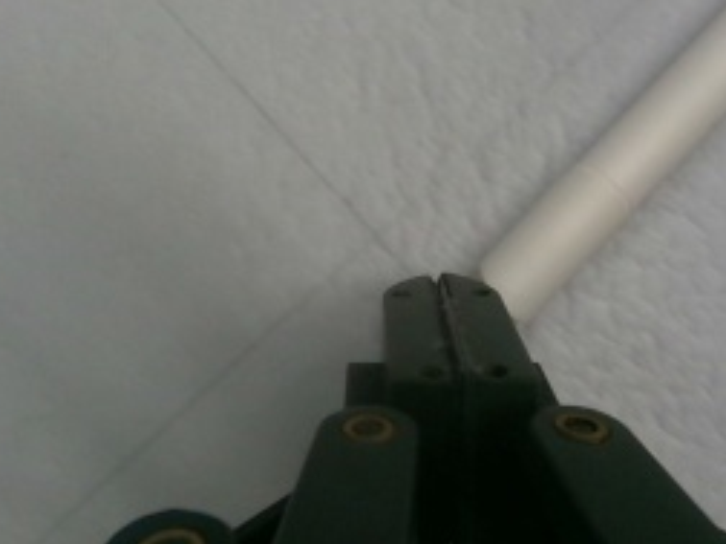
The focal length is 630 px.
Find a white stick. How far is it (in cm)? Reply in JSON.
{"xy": [586, 205], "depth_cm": 11.2}
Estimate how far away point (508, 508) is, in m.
0.077
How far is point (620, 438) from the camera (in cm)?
6.9
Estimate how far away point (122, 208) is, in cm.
11.9
